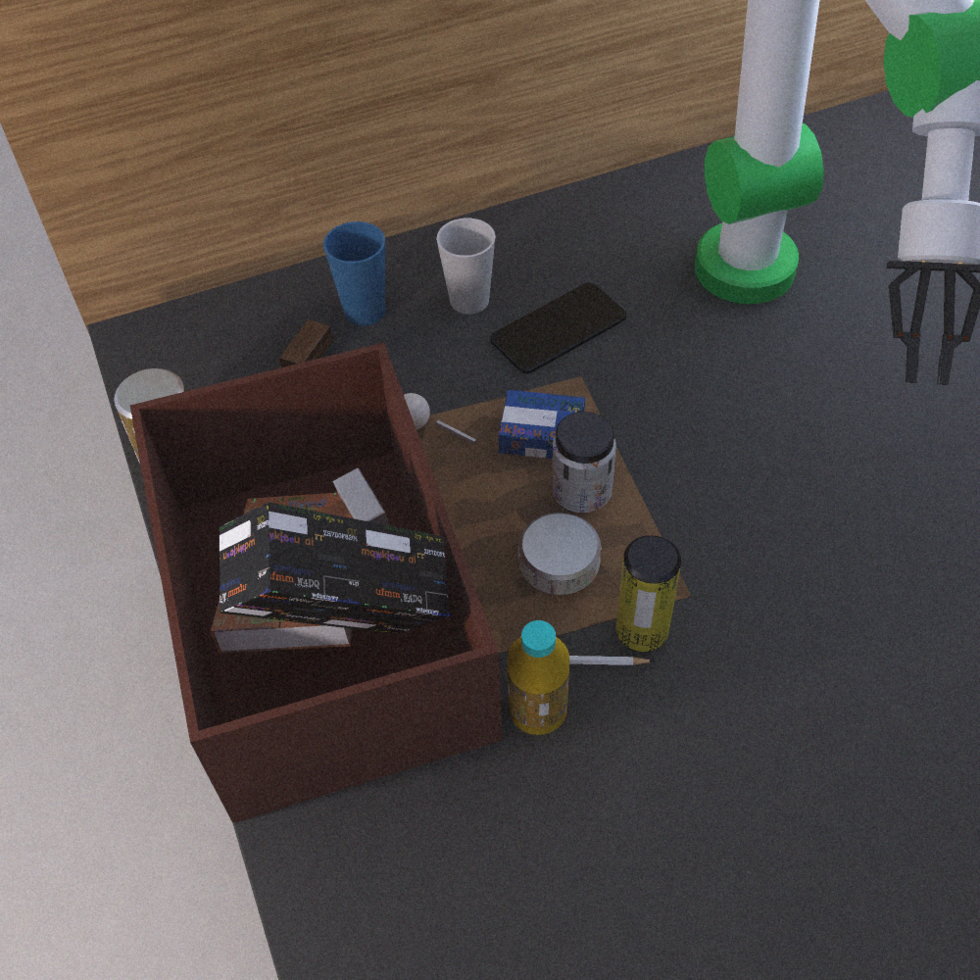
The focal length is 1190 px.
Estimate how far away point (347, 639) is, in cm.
105.9
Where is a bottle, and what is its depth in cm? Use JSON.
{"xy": [538, 679], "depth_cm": 105.4}
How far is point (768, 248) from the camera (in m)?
1.44
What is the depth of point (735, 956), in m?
1.00
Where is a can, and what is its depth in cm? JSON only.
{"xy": [559, 554], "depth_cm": 121.5}
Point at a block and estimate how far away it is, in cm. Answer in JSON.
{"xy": [308, 344], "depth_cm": 141.6}
